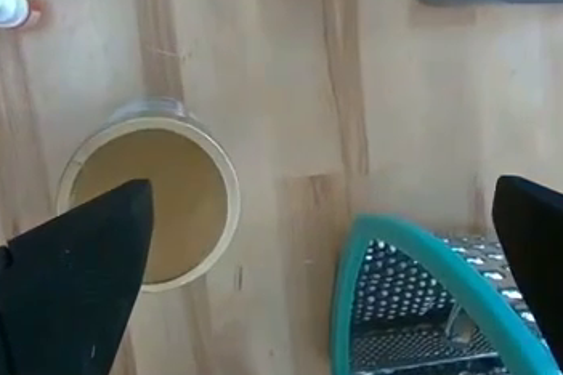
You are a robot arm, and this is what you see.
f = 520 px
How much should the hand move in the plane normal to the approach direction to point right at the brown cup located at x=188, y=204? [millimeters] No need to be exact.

43 mm to the left and 33 mm down.

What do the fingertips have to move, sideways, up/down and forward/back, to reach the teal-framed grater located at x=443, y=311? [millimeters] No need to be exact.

75 mm to the right, 145 mm down and 134 mm forward.

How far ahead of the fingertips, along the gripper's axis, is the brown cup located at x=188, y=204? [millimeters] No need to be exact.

57 mm.

